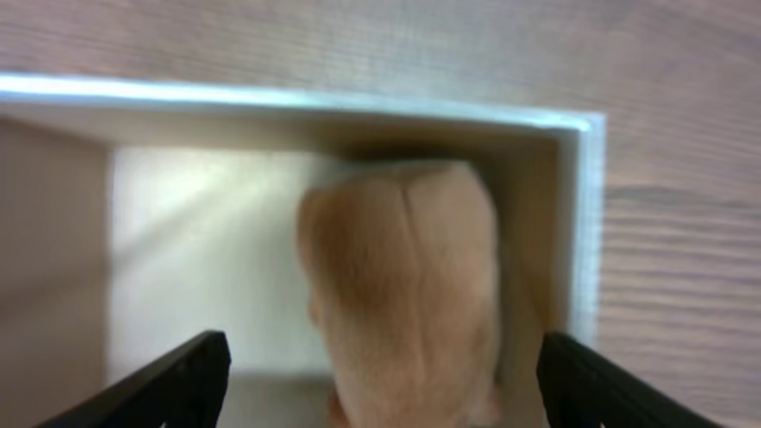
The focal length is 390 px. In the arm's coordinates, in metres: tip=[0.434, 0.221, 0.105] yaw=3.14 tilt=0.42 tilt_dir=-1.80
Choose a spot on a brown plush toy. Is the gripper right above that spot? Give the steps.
Brown plush toy: pixel (397, 233)
Where the gripper would land: (365, 311)
Offset right in the image: about 0.010 m
Offset up in the image: about 0.027 m
Image right, in the arm's axes = (cos(yaw), sin(yaw)) = (cos(3.14), sin(3.14)) = (-1.000, 0.002)
Image up, in the arm's axes = (-sin(yaw), cos(yaw)) = (-0.002, -1.000)
Move = offset right * image right + offset up * image up = 0.010 * (-1.000, 0.002) + 0.027 * (-0.002, -1.000) = (-0.010, -0.027) m
Goal = tip + move = (0.434, 0.221) + (-0.010, -0.027) = (0.424, 0.194) m
Distance to move = sqrt((-0.010)^2 + (-0.027)^2) = 0.029 m
Lined up (within 0.02 m)? 0.029 >= 0.02, so no
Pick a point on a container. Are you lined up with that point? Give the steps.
Container: pixel (159, 172)
Where the gripper would land: (365, 311)
Offset right in the image: about -0.101 m
Offset up in the image: about 0.053 m
Image right, in the arm's axes = (cos(yaw), sin(yaw)) = (cos(3.14), sin(3.14)) = (-1.000, 0.002)
Image up, in the arm's axes = (-sin(yaw), cos(yaw)) = (-0.002, -1.000)
Move = offset right * image right + offset up * image up = -0.101 * (-1.000, 0.002) + 0.053 * (-0.002, -1.000) = (0.101, -0.053) m
Goal = tip + move = (0.434, 0.221) + (0.101, -0.053) = (0.535, 0.168) m
Distance to move = sqrt(0.101^2 + (-0.053)^2) = 0.114 m
Lined up (within 0.02 m)? 0.114 >= 0.02, so no
